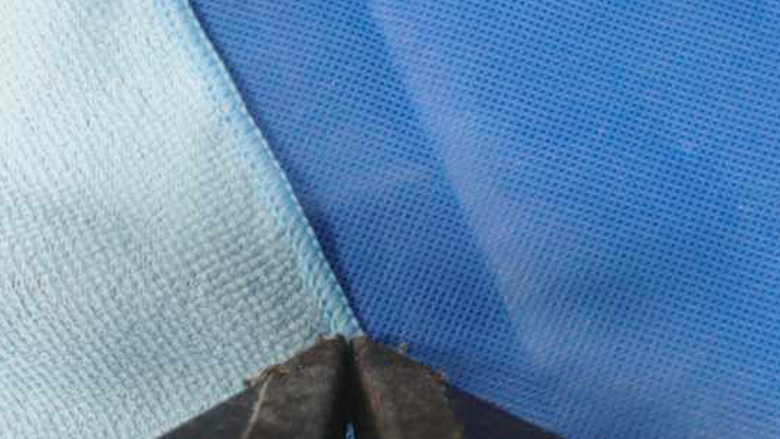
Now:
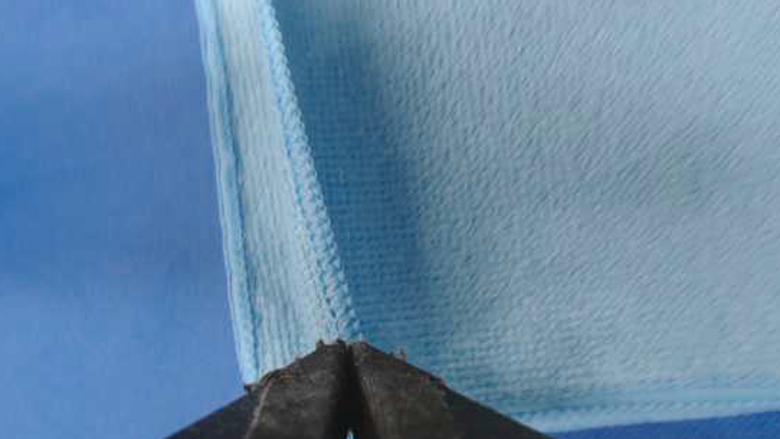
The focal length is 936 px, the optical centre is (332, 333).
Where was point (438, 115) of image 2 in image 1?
out of view
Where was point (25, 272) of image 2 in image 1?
out of view
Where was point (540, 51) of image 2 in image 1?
out of view
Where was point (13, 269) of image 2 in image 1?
out of view
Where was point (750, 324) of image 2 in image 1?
out of view
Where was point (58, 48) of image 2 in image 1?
out of view
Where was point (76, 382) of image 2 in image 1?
out of view
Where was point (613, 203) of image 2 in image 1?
out of view
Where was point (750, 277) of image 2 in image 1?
out of view
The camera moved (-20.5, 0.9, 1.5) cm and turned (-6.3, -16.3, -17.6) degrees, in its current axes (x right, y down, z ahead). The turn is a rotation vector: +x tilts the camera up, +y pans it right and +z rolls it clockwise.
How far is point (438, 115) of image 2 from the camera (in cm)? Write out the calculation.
In image 1: out of view, so can't triangulate
Depth ~ 19.4 cm
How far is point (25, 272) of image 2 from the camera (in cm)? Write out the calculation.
In image 1: out of view, so can't triangulate
Depth ~ 22.0 cm
